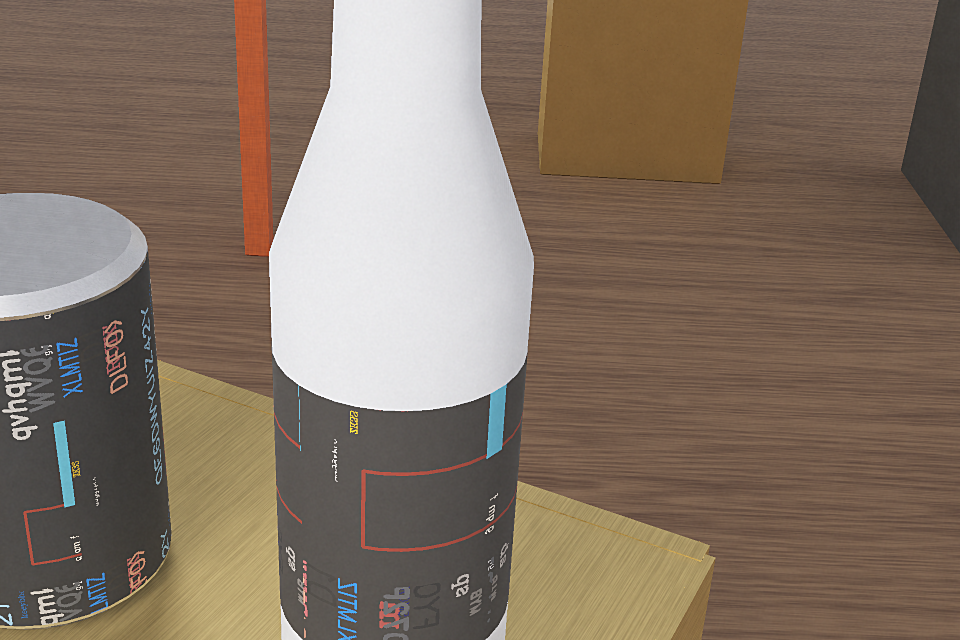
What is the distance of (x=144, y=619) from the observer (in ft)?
1.25

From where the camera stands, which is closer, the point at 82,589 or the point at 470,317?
the point at 470,317

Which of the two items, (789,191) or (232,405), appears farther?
(789,191)

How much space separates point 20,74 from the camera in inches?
132.81

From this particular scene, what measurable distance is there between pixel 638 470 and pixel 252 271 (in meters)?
0.90

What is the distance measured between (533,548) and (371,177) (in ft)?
0.63

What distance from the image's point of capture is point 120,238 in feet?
1.17

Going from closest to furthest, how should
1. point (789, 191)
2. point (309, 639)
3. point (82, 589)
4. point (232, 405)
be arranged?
point (309, 639), point (82, 589), point (232, 405), point (789, 191)

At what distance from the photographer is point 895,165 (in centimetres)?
310.6

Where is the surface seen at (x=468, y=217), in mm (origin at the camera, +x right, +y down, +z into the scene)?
(-2, -21, 267)

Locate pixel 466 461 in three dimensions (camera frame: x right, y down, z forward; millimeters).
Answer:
(-3, 32, 288)

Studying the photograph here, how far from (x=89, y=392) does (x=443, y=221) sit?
0.431 feet

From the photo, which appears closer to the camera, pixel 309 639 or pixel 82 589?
pixel 309 639

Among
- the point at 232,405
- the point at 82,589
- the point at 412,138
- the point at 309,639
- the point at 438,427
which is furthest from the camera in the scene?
the point at 232,405

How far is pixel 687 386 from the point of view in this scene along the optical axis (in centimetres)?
215.4

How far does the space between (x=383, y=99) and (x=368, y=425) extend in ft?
0.23

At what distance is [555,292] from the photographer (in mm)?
2431

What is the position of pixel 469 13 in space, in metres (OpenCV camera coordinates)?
(-0.002, -0.061, 0.257)

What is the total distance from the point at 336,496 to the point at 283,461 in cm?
1.9

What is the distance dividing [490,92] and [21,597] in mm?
3150

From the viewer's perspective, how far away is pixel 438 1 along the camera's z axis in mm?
250

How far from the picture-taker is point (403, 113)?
0.26 m

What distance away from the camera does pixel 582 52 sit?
2800mm
